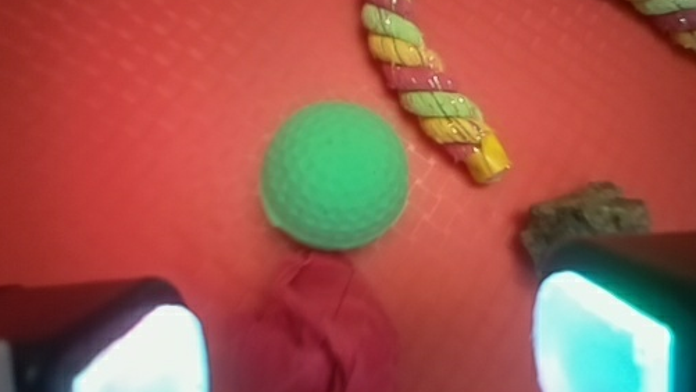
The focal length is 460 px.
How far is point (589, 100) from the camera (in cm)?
16.5
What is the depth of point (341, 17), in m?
0.161
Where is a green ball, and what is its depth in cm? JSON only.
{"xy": [334, 173], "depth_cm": 11.4}
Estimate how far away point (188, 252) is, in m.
0.136
